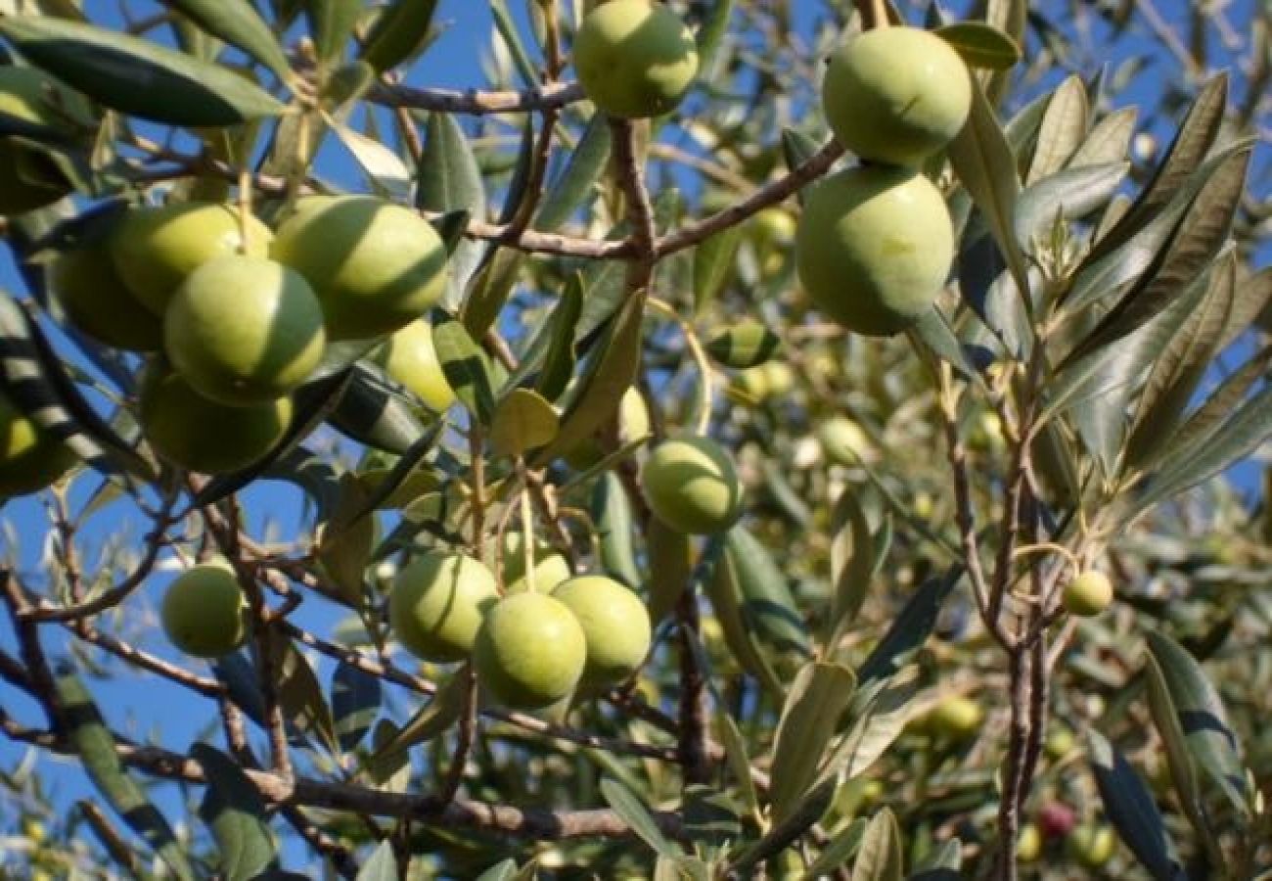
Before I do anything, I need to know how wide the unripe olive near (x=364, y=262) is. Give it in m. Probably around 0.018 meters.
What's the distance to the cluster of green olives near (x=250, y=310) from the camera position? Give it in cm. Its depth is about 29.6 centimeters.
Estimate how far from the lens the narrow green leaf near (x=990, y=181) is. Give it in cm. Somewhere near 37.7 centimeters.
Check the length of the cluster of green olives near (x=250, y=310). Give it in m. About 0.044 meters.
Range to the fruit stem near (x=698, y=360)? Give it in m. It's roughly 0.464 meters from the lens.
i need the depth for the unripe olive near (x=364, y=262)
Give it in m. I'd estimate 0.312 meters.
